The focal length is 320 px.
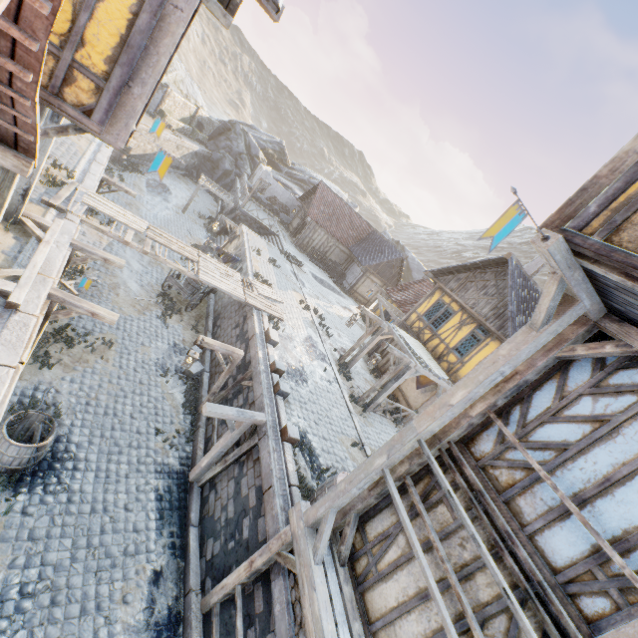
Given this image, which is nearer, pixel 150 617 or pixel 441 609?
pixel 441 609

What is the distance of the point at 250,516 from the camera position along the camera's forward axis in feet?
24.9

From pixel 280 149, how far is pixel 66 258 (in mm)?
44573

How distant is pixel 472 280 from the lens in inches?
635

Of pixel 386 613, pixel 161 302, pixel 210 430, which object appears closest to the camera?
pixel 386 613

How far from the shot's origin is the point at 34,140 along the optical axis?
3869 millimetres

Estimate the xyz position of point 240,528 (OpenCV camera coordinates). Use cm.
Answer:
(-186, 498, 757)

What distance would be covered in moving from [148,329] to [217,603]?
33.0 ft

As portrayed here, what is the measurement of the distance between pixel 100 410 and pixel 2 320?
4452 mm

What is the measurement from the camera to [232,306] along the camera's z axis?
15922 mm

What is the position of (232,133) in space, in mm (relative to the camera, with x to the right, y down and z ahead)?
(-10576, -22803, 39125)

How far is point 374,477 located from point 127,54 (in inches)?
293

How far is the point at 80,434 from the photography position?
28.3ft

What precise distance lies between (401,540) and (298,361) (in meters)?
8.14

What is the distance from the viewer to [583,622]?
3.49 metres

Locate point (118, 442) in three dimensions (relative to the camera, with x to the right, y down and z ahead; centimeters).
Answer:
(-577, 353, 916)

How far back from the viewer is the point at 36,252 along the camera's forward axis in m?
7.52

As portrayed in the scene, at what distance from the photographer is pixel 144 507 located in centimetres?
827

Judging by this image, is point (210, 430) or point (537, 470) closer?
point (537, 470)

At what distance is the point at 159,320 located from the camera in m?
14.4

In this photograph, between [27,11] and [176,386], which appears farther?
[176,386]

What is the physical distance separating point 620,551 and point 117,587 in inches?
344

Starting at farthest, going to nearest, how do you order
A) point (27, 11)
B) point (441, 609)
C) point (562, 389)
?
point (562, 389), point (441, 609), point (27, 11)
